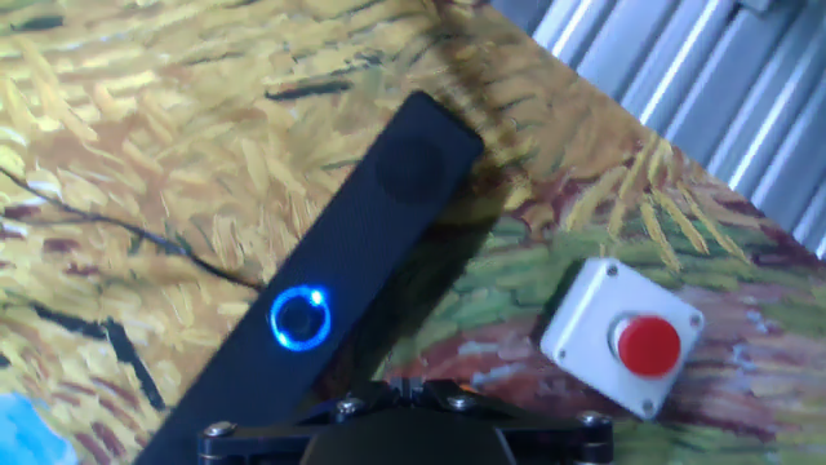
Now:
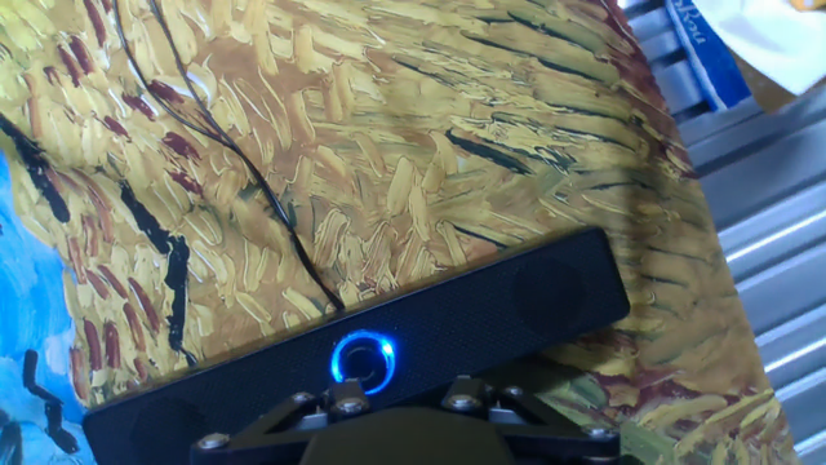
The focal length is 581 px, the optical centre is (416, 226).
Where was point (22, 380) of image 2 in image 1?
out of view
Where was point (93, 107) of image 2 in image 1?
out of view
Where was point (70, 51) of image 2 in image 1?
out of view
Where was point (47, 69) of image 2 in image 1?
out of view
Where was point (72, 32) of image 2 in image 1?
out of view
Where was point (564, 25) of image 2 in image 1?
out of view
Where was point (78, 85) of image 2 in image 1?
out of view
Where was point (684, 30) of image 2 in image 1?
out of view
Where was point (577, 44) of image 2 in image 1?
out of view
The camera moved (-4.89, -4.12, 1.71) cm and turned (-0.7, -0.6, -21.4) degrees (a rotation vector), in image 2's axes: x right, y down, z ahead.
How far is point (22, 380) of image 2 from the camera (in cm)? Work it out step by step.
Same point in image 1: out of view, so can't triangulate
Estimated depth ≈ 37.6 cm
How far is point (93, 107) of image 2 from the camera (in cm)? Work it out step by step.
Same point in image 1: out of view, so can't triangulate
Estimated depth ≈ 37.9 cm
